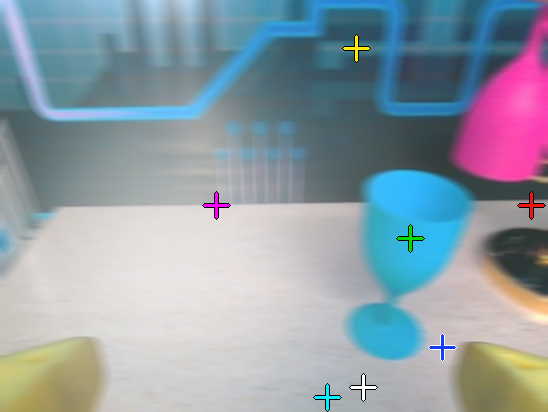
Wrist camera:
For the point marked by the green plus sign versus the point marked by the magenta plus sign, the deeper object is the point marked by the magenta plus sign.
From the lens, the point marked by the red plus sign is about 0.63 meters away.
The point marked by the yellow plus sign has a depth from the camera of 0.52 meters.
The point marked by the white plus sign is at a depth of 0.36 meters.
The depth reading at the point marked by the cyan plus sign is 0.35 meters.
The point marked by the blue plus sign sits 0.40 meters from the camera.
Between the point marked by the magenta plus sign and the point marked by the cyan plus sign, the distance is 0.35 meters.
